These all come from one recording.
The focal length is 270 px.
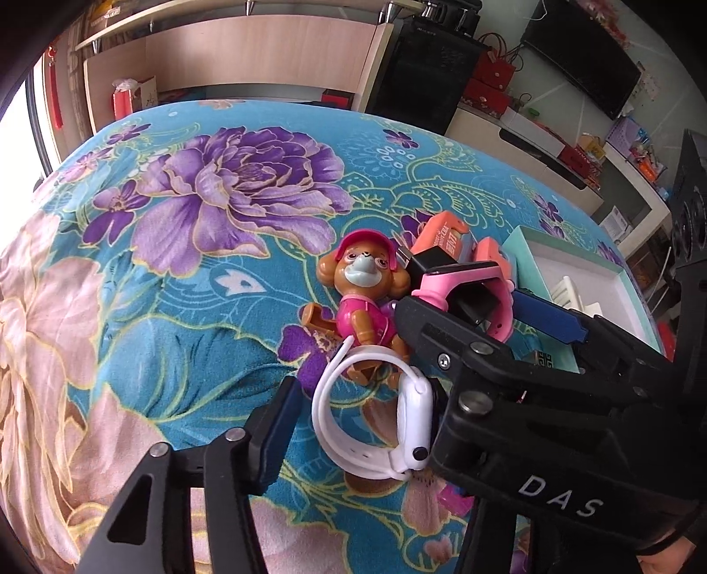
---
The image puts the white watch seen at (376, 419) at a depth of 12.4 cm.
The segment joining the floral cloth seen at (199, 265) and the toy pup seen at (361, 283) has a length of 9.9 cm.
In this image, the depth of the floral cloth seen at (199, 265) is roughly 14.1 cm.
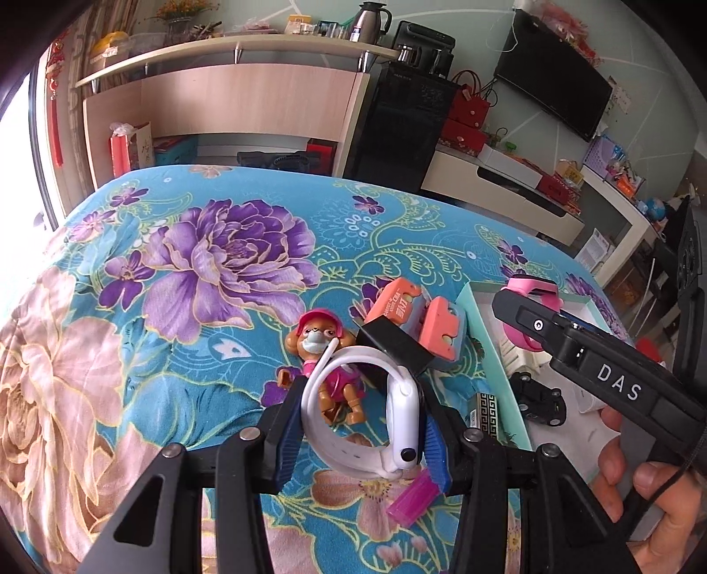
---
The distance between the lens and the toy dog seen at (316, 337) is 17.3 cm.
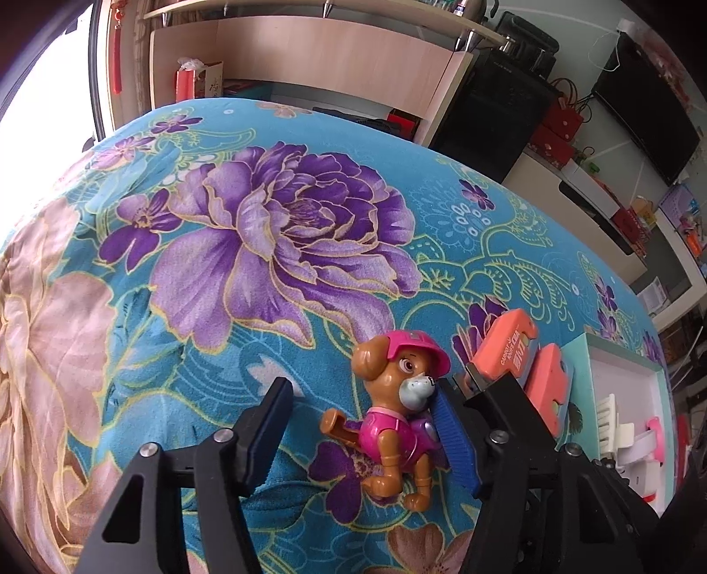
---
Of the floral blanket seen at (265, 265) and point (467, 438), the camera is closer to point (467, 438).
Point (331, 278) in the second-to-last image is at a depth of 25.6 cm.
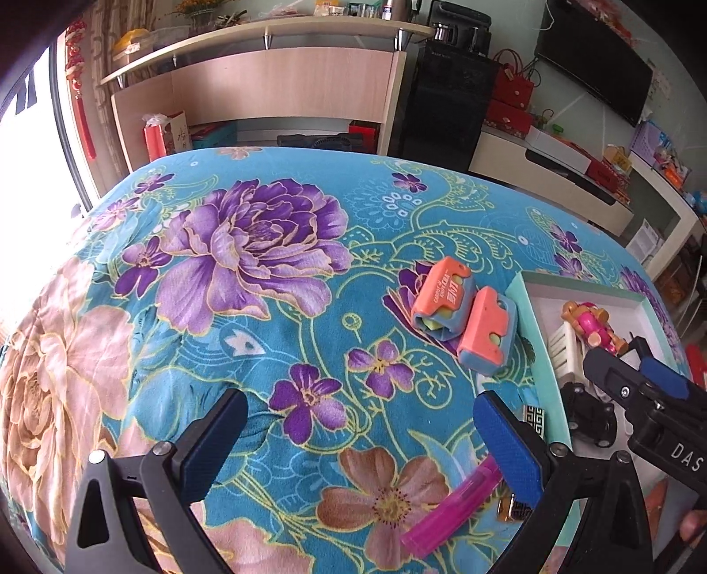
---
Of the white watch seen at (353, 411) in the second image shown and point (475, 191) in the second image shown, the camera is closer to the white watch seen at (353, 411) in the second image shown.
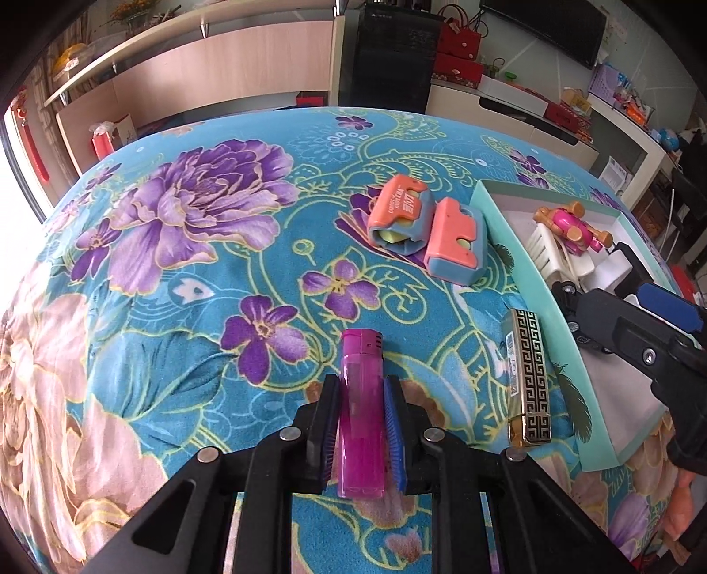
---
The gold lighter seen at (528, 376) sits 12.1 cm from the camera.
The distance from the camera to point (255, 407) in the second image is 16.3 cm.
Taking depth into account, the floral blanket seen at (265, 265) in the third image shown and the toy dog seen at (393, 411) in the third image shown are 10.7 cm apart.
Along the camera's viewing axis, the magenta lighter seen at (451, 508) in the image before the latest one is 11.6 cm out.
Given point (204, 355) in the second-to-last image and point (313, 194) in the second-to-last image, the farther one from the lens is point (313, 194) in the second-to-last image.
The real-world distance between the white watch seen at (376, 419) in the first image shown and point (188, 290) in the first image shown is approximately 12.3 cm.
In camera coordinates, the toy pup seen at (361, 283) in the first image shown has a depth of 12.8 cm.
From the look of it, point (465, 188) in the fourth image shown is 32.2 cm from the camera.
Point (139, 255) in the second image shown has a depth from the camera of 21.1 cm.
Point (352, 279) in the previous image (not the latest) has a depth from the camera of 21.2 cm.
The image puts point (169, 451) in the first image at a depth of 6.1 cm.
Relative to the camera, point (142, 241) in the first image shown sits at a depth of 13.7 cm.
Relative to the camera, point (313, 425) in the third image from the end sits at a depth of 11.4 cm.
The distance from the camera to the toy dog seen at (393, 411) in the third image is 10.8 cm.
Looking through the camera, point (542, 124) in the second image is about 117.5 cm away.
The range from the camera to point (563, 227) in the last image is 15.0 cm.
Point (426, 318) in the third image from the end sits 16.3 cm from the camera.
